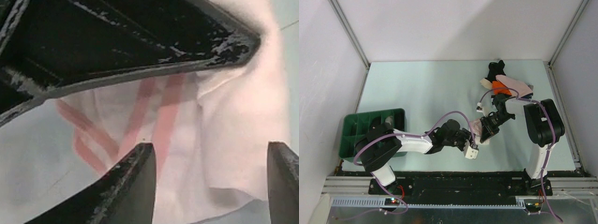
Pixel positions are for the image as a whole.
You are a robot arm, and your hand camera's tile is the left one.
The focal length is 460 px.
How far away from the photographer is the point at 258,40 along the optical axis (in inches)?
6.73

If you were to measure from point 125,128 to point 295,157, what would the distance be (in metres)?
0.14

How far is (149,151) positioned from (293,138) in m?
0.07

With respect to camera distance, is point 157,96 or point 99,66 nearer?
point 99,66

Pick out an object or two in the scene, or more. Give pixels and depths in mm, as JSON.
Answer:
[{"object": "cloth", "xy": [236, 128], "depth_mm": 175}]

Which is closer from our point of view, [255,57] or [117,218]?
[117,218]

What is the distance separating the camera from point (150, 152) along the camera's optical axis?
141 mm

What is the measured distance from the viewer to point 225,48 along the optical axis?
0.557 feet

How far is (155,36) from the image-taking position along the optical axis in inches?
6.60

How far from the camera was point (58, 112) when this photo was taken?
1.002 feet

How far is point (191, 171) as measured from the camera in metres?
0.22

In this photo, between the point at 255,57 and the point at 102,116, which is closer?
the point at 255,57

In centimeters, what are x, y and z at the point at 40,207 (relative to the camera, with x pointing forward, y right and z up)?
(33.4, -7.4, -6.5)

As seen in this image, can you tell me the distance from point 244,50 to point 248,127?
2.9 centimetres

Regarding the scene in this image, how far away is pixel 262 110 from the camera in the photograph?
172 millimetres

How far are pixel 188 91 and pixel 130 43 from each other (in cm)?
5.4

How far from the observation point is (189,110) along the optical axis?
0.705 ft

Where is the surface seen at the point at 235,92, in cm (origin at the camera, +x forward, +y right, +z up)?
(17.6, 3.3, 0.8)
